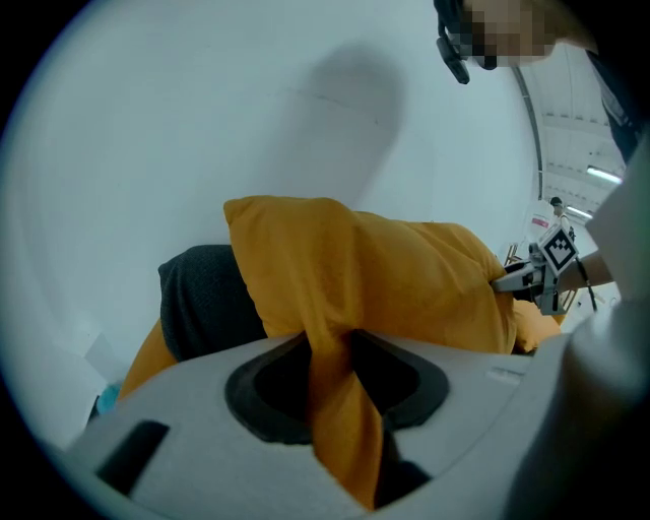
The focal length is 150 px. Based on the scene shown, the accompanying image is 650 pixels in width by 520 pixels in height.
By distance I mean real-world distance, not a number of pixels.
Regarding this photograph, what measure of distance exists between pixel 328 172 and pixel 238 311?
0.27 metres

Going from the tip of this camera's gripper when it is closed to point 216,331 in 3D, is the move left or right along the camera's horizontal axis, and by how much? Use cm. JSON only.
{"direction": "left", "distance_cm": 17.2}

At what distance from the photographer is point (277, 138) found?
0.20 meters

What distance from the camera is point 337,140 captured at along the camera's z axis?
23.4 cm

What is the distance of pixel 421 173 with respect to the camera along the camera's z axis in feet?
1.05

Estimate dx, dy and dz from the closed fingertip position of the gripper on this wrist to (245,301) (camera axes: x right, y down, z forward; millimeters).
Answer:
(-129, 13, 92)

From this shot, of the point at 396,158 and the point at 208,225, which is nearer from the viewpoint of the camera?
the point at 208,225

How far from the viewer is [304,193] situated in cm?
25.1

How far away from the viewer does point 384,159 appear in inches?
10.89

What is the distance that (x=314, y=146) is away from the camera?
22.7 centimetres

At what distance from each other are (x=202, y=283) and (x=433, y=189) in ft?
1.79

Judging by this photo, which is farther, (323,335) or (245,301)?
(245,301)

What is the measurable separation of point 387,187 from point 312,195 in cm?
16.7

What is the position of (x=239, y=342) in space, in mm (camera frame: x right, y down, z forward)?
(-136, 133, 195)

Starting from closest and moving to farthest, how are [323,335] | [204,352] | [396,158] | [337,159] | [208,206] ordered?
[323,335]
[204,352]
[208,206]
[337,159]
[396,158]

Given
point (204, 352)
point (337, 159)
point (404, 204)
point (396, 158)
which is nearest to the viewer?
point (204, 352)

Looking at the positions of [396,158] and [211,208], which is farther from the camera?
[396,158]

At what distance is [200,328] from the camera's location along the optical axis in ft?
0.56

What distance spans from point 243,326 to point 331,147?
0.33m

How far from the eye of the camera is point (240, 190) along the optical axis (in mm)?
213

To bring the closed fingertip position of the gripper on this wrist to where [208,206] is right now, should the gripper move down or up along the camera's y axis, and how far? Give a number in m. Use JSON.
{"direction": "up", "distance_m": 0.133}

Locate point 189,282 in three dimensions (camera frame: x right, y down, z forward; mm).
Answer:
(-200, 39, 174)

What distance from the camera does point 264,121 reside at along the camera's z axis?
184 mm

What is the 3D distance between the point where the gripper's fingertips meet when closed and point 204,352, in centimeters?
21.4

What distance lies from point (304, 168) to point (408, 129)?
10.59 inches

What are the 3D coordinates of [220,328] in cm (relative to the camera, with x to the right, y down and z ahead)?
(-15.7, 10.7, 18.5)

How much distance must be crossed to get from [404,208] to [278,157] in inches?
11.57
